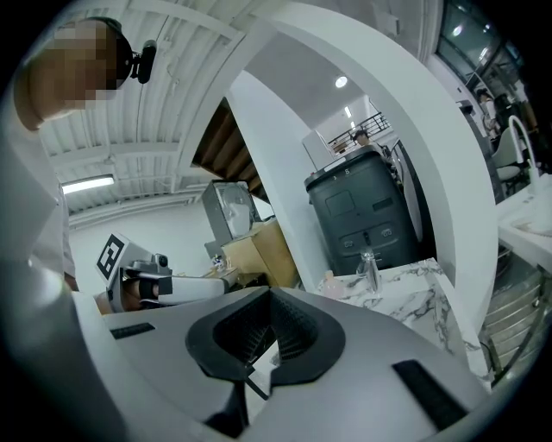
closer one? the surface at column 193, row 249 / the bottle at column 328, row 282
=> Looks like the bottle at column 328, row 282.
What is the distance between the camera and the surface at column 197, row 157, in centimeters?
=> 204.4cm from the camera.
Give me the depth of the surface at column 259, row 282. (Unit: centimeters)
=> I'd say 81.6cm.
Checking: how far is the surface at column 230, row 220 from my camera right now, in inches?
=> Depth: 63.0in.
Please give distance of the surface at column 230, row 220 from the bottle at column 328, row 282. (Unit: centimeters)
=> 136.5cm or so.
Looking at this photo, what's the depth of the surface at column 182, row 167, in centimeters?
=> Its depth is about 194.1cm.
